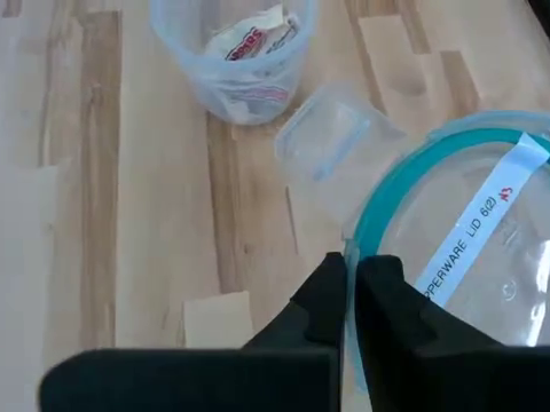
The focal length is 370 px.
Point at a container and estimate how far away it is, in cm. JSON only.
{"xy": [244, 89], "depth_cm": 25.2}
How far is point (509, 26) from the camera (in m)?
0.355
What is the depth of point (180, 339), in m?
0.234
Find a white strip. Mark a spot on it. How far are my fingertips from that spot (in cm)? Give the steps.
Where the fingertips would meet: pixel (351, 270), depth ≈ 10.9 cm
White strip: pixel (450, 262), depth ≈ 11.4 cm
Ahead = object depth - fingertip depth = 11.4 - 10.9 = 0.5 cm
Right of the fingertips ≈ 3.1 cm
Down from the fingertips ≈ -0.1 cm
Total distance = sqrt(ahead^2 + right^2 + down^2) = sqrt(0.5^2 + 3.1^2 + (-0.1)^2) = 3.1 cm
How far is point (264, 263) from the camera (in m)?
0.256
